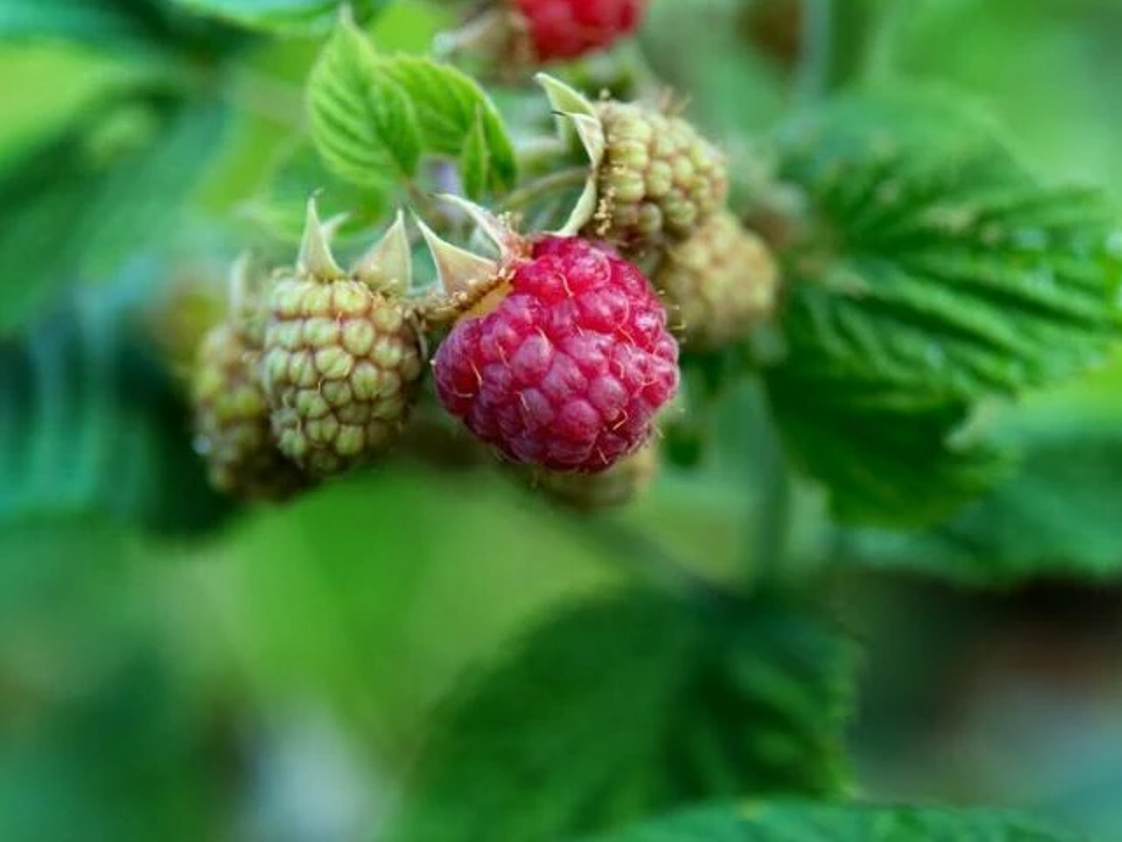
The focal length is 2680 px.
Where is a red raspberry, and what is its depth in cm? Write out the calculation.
Location: (562, 359)
Endpoints: (473, 433), (650, 287)
Size in pixels = √((650 - 473)² + (433 - 287)²) = 229 px
True size ≈ 1.5 cm
Distance from the camera = focal length × true size / size in pixels = 2680 × 1.5 / 229 = 17.6 cm
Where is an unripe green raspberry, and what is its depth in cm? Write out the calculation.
Location: (342, 354)
Endpoints: (324, 473), (398, 224)
Size in pixels = √((398 - 324)² + (473 - 224)²) = 260 px
True size ≈ 1.8 cm
Distance from the camera = focal length × true size / size in pixels = 2680 × 1.8 / 260 = 18.6 cm
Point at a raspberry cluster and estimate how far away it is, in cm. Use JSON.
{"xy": [539, 293], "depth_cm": 18.1}
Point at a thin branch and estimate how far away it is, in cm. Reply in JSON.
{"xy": [543, 188], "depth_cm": 19.4}
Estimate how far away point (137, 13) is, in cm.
26.1
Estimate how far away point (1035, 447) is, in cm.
26.7
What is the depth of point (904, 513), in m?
0.223
